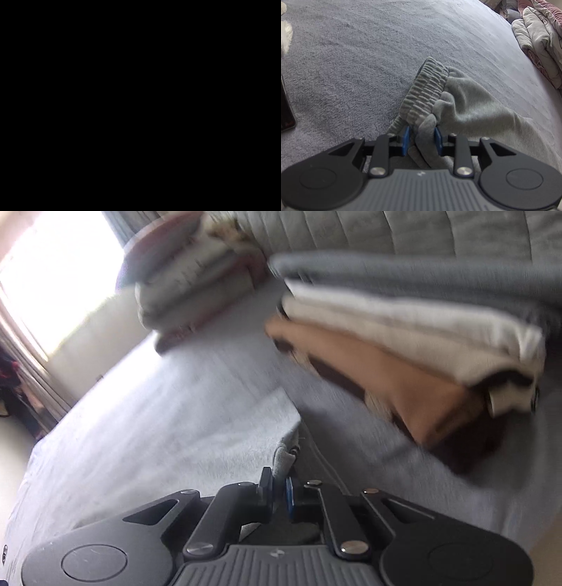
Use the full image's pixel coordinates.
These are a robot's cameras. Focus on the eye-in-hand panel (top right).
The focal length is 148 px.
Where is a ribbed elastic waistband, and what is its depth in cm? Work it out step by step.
Pixel: (428, 90)
Endpoints: (407, 93), (432, 106)
Apparent size = sqrt((432 - 407)^2 + (106 - 93)^2) = 28 px
Real size ≈ 3.2 cm
Distance = focal length * real size / apparent size = 148 * 3.2 / 28 = 16.9 cm
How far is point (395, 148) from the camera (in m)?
0.10
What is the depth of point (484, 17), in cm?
75.8
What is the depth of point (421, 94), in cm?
16.9
